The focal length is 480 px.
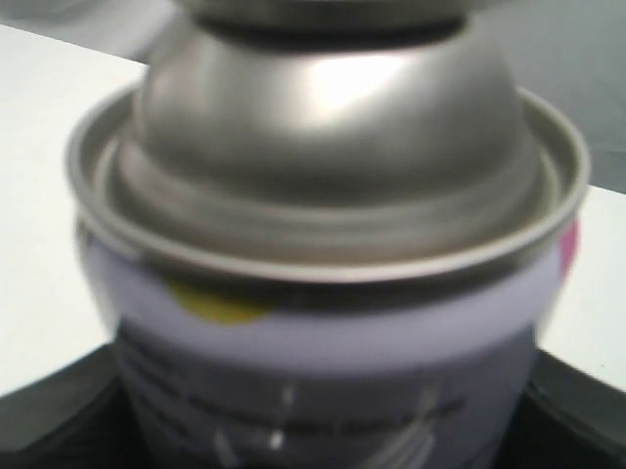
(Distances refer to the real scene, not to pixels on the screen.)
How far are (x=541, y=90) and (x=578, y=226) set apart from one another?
33.0 cm

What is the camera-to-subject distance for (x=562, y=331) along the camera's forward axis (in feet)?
0.687

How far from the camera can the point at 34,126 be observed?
0.398 metres

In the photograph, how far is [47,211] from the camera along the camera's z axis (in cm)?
30.1

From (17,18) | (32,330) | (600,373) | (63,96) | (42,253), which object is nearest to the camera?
(600,373)

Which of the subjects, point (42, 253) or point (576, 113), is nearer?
point (42, 253)

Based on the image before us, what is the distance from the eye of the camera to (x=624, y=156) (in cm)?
52.7

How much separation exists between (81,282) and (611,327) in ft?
0.823

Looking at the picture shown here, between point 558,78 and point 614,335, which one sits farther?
point 558,78

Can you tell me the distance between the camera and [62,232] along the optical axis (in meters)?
0.284

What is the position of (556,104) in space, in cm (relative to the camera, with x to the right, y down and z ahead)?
(26.8, -12.2, 53.5)

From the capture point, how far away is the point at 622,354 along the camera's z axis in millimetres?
199

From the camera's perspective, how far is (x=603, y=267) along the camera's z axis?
238mm

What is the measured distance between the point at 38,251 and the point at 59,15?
75.2 cm

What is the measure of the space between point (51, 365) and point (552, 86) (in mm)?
529

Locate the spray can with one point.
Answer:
(323, 322)

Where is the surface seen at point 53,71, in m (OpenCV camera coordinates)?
(-0.264, -0.146, 0.497)

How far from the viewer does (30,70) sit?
0.500m
